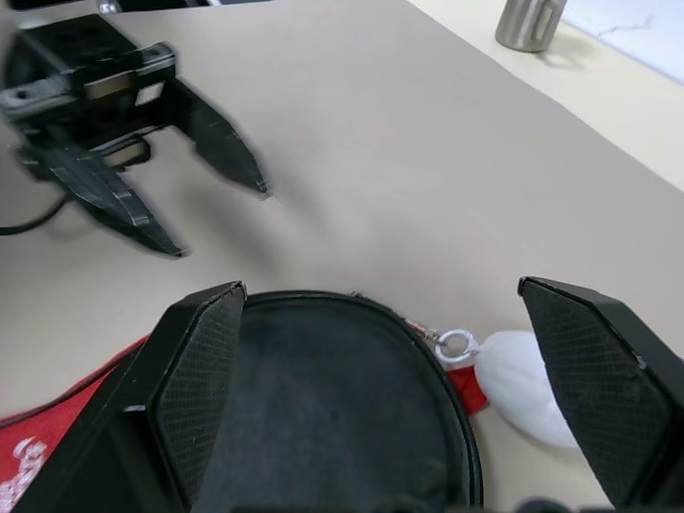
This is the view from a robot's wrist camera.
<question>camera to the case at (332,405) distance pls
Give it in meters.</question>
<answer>Looks like 0.219 meters.</answer>
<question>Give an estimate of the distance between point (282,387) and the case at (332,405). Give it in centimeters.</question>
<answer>Just about 2.8 centimeters.</answer>
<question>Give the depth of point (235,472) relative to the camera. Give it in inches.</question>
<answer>It's 7.6 inches away.</answer>
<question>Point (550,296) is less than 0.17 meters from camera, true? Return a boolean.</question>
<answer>true</answer>
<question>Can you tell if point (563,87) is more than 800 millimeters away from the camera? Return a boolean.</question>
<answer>false</answer>
